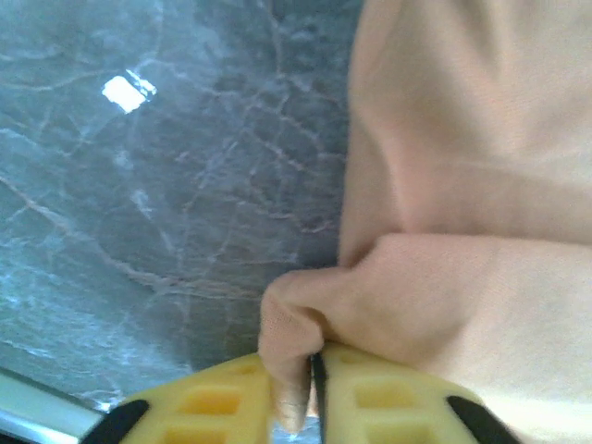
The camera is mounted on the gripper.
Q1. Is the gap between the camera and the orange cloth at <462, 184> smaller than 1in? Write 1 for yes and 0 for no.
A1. 0

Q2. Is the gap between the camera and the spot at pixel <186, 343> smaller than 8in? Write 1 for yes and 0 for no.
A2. 1

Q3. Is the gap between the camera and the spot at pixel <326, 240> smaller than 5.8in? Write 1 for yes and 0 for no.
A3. 1

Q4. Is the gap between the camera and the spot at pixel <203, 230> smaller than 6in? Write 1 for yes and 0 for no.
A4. 1

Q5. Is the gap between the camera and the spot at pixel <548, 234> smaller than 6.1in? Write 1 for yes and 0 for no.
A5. 1

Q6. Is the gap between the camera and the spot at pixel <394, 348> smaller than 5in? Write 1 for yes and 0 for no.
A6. 1

